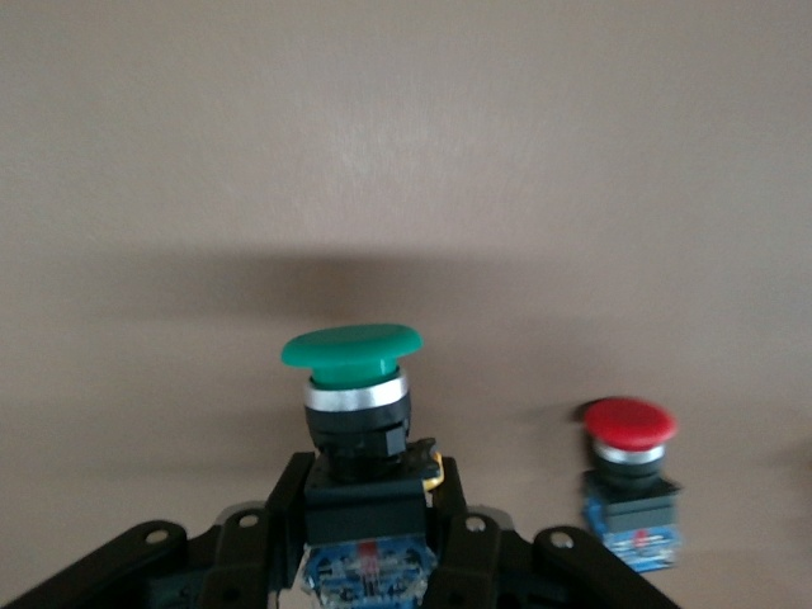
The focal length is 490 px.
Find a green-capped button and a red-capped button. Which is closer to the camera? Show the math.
Green-capped button: pixel (352, 349), depth ~ 13.3 cm
Red-capped button: pixel (628, 444), depth ~ 21.8 cm
Compare the depths: 13.3 < 21.8
Closer: green-capped button
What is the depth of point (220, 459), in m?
0.237
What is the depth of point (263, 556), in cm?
10.5
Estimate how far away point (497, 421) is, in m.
0.243
